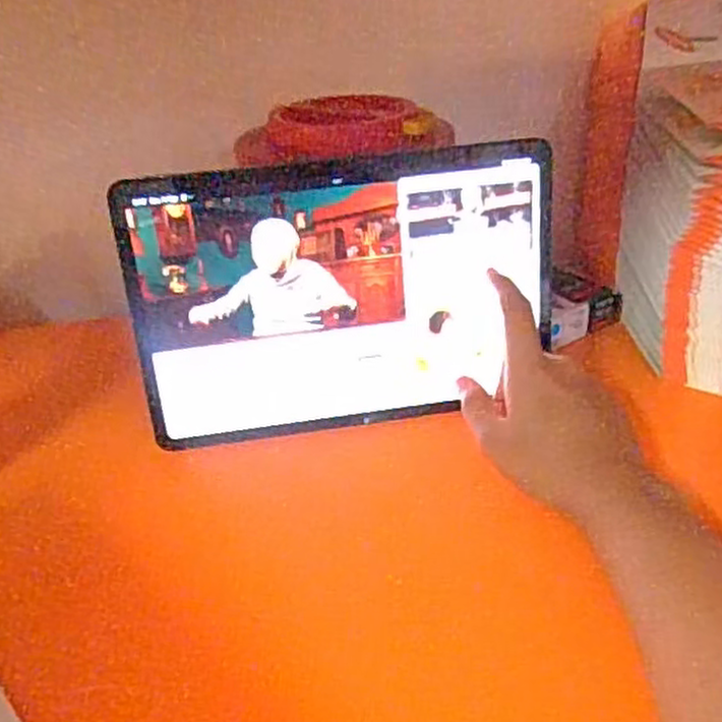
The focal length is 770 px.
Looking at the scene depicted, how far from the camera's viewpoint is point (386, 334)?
0.471 m

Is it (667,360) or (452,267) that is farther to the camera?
(667,360)

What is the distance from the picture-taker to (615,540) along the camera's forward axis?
0.366 meters

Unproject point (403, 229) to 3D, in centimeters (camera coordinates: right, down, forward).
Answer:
(2.5, -7.7, 44.9)

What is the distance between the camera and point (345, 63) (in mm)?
717

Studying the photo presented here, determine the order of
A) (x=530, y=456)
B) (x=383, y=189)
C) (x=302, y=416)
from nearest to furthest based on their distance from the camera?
1. (x=530, y=456)
2. (x=383, y=189)
3. (x=302, y=416)

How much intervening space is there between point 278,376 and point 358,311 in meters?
0.063

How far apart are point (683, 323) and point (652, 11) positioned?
219mm

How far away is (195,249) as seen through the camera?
0.437m

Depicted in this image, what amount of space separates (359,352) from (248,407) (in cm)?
7.6

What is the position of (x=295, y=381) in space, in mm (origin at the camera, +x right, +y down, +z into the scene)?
(-40, 13, 474)

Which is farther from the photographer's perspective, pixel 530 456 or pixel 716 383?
pixel 716 383

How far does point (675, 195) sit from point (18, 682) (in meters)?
0.500

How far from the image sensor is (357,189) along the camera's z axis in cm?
43.7

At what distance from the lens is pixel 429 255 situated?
45.8cm

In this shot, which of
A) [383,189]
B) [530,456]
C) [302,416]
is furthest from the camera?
[302,416]

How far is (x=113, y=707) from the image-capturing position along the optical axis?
1.556 feet

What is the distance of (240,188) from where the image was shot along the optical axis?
0.429m

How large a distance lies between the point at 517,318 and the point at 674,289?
130mm

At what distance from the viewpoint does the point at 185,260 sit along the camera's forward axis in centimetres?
43.9

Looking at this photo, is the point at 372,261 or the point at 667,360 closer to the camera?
the point at 372,261

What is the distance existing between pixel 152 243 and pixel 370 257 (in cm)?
12.5

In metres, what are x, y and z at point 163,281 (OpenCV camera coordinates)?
(-0.113, -0.046, 0.440)
